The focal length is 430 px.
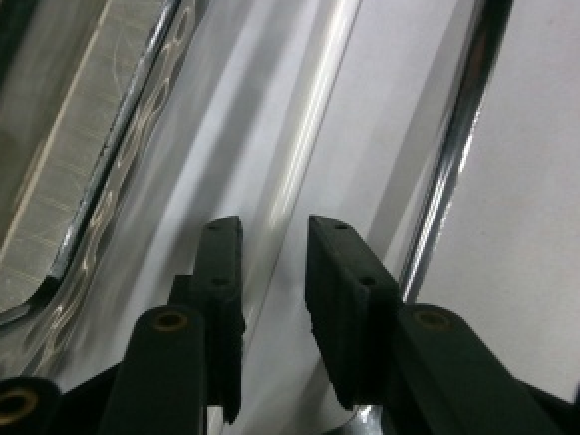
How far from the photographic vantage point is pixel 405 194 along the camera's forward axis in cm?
12.3

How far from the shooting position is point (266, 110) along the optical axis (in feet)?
0.387

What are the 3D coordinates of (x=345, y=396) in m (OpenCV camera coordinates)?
(0.010, 0.032, 0.079)

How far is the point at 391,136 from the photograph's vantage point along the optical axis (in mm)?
123

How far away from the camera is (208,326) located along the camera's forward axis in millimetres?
69

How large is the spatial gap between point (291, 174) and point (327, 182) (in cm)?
1.0

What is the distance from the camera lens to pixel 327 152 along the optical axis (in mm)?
120

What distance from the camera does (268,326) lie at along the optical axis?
4.61 inches

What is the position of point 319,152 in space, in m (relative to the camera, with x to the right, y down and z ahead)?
(0.008, -0.018, 0.120)

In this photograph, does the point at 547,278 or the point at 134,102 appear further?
the point at 547,278

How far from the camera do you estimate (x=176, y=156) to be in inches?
4.48

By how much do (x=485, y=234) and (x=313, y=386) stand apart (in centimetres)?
6.3

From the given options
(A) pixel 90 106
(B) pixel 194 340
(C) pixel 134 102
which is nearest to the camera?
(B) pixel 194 340

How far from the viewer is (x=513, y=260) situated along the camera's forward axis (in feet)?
0.419

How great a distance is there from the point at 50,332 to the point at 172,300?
0.028 metres

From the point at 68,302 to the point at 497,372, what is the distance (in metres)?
0.085

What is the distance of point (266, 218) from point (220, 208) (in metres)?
0.013

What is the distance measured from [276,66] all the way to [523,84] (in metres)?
0.070

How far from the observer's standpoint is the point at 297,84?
0.119 metres

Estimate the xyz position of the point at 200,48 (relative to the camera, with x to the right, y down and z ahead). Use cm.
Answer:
(-2.4, -4.6, 11.5)

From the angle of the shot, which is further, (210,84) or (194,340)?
(210,84)

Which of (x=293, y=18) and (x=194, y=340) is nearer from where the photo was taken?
(x=194, y=340)

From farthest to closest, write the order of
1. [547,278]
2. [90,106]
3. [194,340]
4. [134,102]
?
[547,278], [90,106], [134,102], [194,340]
